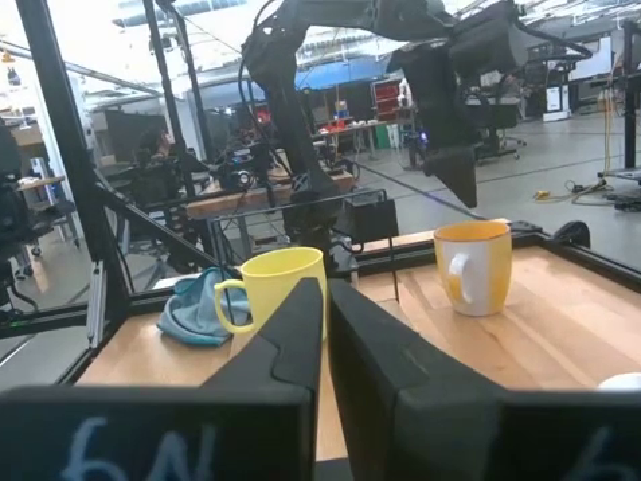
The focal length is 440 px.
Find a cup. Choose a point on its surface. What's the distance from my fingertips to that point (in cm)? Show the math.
Where the fingertips would meet: pixel (321, 314), depth ≈ 10.9 cm
Cup: pixel (472, 243), depth ≈ 51.2 cm
Ahead = object depth - fingertip depth = 51.2 - 10.9 = 40.3 cm
Right of the fingertips ≈ 21.6 cm
Down from the fingertips ≈ -1.4 cm
Distance = sqrt(ahead^2 + right^2 + down^2) = sqrt(40.3^2 + 21.6^2 + (-1.4)^2) = 45.7 cm
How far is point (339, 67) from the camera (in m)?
4.407
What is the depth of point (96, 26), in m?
4.054
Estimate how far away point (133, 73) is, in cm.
422.6
